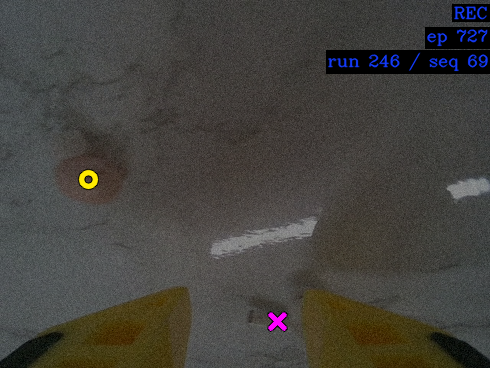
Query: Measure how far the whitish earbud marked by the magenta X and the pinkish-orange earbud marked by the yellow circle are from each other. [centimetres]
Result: 8.3 cm
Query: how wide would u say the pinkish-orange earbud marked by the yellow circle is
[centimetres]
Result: 1.6 cm
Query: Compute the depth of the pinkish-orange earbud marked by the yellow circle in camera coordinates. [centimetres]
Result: 9.3 cm
